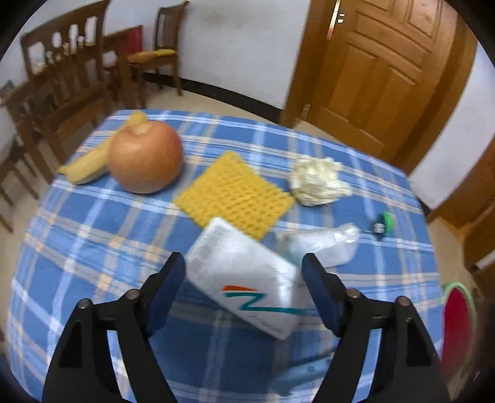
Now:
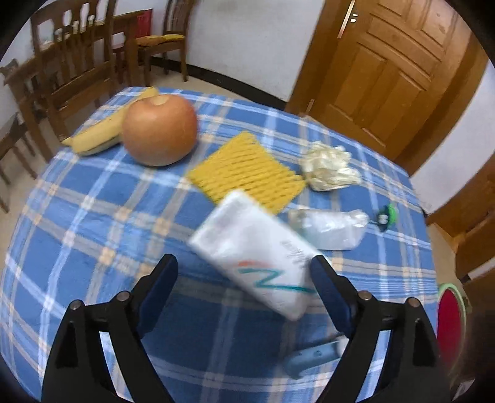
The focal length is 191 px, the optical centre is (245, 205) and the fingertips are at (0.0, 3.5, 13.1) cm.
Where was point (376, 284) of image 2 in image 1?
[374, 295]
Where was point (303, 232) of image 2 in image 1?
[288, 255]
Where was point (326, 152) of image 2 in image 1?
[313, 166]
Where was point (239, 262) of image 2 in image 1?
[225, 287]
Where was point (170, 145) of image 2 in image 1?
[154, 173]
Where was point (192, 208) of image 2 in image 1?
[180, 234]
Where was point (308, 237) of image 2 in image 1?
[294, 259]
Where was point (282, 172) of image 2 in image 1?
[269, 190]
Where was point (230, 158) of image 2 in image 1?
[216, 180]
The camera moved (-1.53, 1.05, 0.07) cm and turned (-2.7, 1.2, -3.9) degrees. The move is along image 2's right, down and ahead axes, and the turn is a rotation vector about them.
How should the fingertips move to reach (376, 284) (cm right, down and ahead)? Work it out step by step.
In image 1: (374, 295)
Lens distortion: too large to triangulate
Estimated depth ≈ 14.4 cm
Right of the camera ≈ 13.1 cm
Down from the camera ≈ 7.8 cm
From the fingertips = (right, down, depth) - fingertips = (13.1, 7.8, 14.4) - (0.0, 3.5, 13.1) = (13.1, 4.3, 1.3) cm
Between the fingers? no
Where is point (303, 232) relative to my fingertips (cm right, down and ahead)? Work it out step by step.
In image 1: (288, 255)
Lens distortion: small
Without the rotation = (288, 255) rotated by (2.7, -1.2, 3.9) degrees = (280, 248)
Parallax in x = 280 - 303 = -23 px
Pixels from centre = 280 - 245 = 35 px
Depth = (focal length * move right - pixels from centre * move ahead) / parallax = (191 * (-1.53) - 35 * 0.07) / (-23) = (-292.23 - 2.45) / (-23) = -294.68 / (-23) = 12.8 cm
Right of the camera ≈ 4.1 cm
Down from the camera ≈ 1.9 cm
From the fingertips = (right, down, depth) - fingertips = (4.1, 1.9, 12.8) - (0.0, 3.5, 13.1) = (4.1, -1.6, -0.3) cm
Between the fingers? maybe
